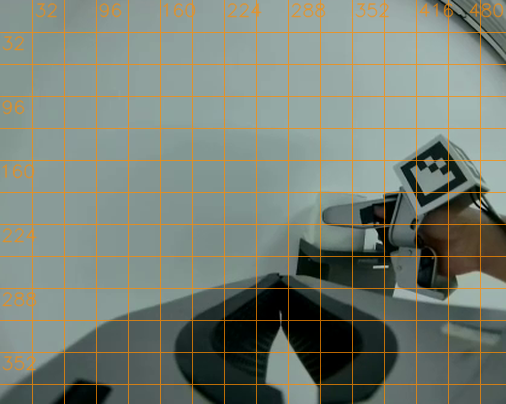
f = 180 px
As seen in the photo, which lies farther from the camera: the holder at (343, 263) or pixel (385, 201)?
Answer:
the holder at (343, 263)
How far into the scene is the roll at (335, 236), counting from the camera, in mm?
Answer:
about 263mm
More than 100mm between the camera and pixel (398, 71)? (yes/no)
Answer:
yes
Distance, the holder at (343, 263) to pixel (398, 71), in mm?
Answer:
about 569mm
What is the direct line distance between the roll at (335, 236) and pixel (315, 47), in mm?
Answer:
about 467mm
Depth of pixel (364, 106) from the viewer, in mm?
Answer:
about 354mm
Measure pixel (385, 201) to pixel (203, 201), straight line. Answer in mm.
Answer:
about 298mm
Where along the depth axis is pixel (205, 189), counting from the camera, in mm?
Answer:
about 344mm
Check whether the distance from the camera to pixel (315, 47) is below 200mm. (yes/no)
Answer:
no
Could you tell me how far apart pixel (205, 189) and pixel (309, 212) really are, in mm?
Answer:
about 206mm
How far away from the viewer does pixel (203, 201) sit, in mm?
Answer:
about 344mm
